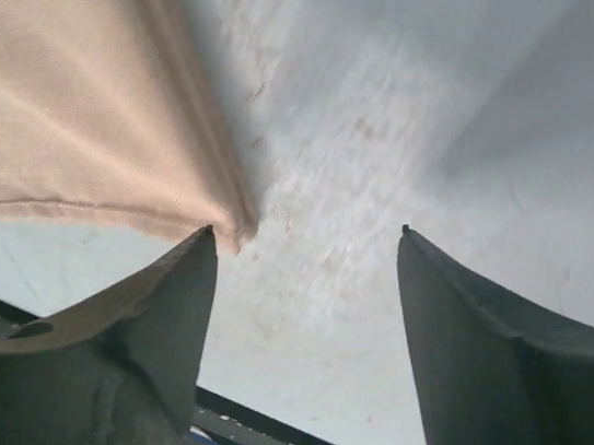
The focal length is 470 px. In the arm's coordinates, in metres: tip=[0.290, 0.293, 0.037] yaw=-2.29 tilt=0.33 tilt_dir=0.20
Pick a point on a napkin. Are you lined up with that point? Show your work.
Napkin: pixel (7, 75)
Where the gripper would land: (324, 189)
Error right in the image: about -0.118 m
Error up in the image: about 0.030 m
Image right, in the arm's axes = (cos(yaw), sin(yaw)) = (cos(-2.29), sin(-2.29)) = (-0.659, -0.752)
Image up, in the arm's axes = (-sin(yaw), cos(yaw)) = (0.752, -0.659)
Move = error right * image right + error up * image up = -0.118 * (-0.659, -0.752) + 0.030 * (0.752, -0.659) = (0.100, 0.069) m
Target = tip + move = (0.290, 0.293) + (0.100, 0.069) = (0.390, 0.362) m
Length of the move = sqrt(0.100^2 + 0.069^2) = 0.121 m
Lined up (within 0.02 m)? 0.121 >= 0.02, so no
